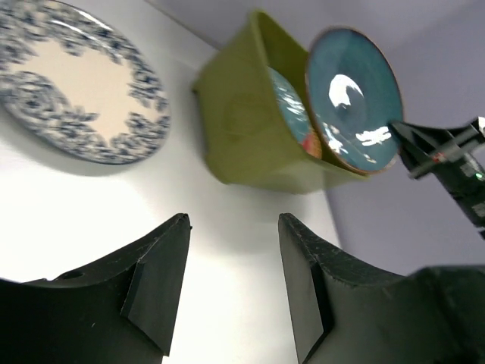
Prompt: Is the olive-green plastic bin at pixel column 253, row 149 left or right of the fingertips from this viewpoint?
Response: right

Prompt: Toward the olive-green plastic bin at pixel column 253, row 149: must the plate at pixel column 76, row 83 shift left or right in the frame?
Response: right

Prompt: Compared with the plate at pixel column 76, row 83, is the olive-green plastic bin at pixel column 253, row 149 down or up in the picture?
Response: down

